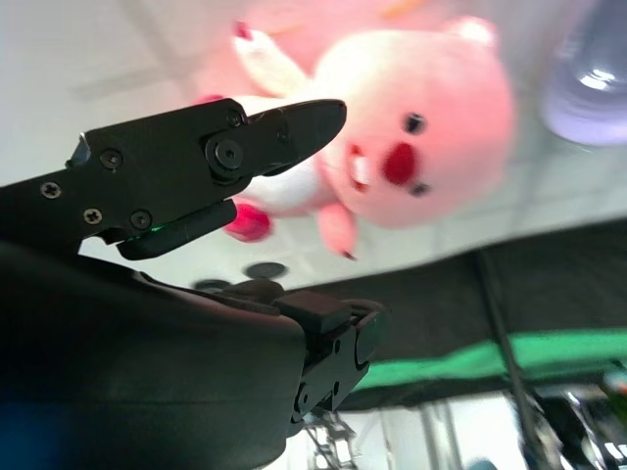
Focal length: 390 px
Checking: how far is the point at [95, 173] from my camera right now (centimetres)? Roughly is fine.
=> 7 centimetres, roughly.
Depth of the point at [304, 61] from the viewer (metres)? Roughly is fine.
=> Looks like 0.24 metres.
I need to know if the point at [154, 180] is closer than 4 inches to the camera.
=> yes
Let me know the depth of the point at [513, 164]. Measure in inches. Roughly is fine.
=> Close to 15 inches.
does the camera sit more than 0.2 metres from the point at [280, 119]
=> no
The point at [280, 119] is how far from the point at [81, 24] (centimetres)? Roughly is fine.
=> Around 18 centimetres, point to point.
